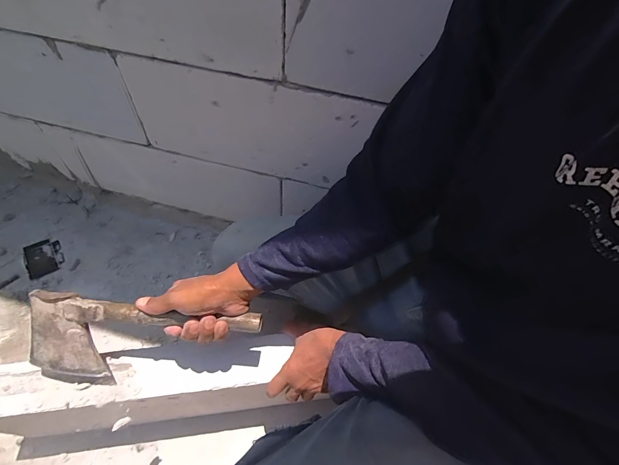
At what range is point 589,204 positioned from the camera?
19.9cm

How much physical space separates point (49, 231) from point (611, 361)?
110.2 centimetres

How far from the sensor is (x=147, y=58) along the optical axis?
0.529 m

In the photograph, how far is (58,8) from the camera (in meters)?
0.504

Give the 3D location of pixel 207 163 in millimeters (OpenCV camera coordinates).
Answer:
(-219, -148, 686)

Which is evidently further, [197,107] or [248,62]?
[197,107]

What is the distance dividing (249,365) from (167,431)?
10.28 inches

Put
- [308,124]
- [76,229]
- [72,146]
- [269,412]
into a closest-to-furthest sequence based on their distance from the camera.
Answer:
1. [308,124]
2. [269,412]
3. [72,146]
4. [76,229]

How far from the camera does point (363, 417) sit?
1.031ft

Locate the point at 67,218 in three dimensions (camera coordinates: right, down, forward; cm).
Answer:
(-65.8, -3.9, 87.2)

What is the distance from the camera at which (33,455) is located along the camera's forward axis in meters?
0.568

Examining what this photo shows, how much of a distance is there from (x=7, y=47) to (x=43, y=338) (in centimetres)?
54.4

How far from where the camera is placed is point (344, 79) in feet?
1.577

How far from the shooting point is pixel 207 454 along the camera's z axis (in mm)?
582

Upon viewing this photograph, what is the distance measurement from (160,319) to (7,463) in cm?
46.0

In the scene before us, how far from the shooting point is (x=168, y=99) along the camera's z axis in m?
0.587

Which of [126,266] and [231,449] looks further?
[126,266]

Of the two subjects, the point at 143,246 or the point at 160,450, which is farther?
the point at 143,246

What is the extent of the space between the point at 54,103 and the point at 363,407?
81.2 cm

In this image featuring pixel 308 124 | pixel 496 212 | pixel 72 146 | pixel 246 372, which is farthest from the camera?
pixel 72 146

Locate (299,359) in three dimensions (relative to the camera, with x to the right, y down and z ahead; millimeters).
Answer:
(-14, 184, 467)

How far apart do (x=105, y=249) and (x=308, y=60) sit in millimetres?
703

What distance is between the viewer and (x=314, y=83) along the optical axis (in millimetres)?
494
